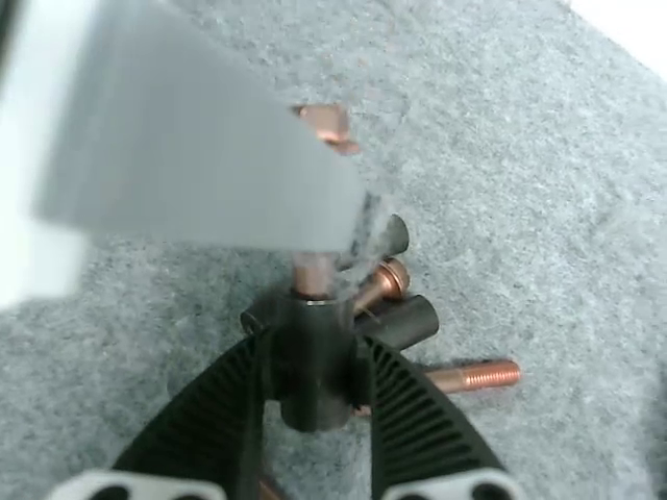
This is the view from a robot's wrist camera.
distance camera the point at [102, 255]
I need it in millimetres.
Roughly 173 millimetres.
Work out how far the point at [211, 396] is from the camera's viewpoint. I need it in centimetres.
Roughly 9.4 centimetres.
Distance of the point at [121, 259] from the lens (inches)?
Roughly 6.9 inches.
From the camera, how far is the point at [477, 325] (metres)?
Roughly 0.198 metres.
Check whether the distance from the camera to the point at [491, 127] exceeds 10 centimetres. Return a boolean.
True
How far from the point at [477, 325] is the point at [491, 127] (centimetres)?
Roughly 13.1 centimetres.
